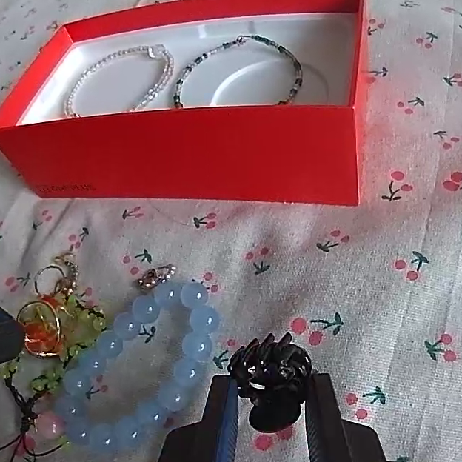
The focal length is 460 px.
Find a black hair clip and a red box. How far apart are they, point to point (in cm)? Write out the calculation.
Black hair clip: at (269, 369), depth: about 12.3 cm
Red box: at (232, 152), depth: about 18.0 cm
Gap in the image plane: about 7.7 cm
Depth gap = 18.0 - 12.3 = 5.7 cm
Distance = sqrt(gap in the image plane^2 + depth gap^2) = sqrt(7.7^2 + 5.7^2) = 9.6 cm
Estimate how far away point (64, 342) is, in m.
0.188
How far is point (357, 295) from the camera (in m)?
0.171
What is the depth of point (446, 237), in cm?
17.5
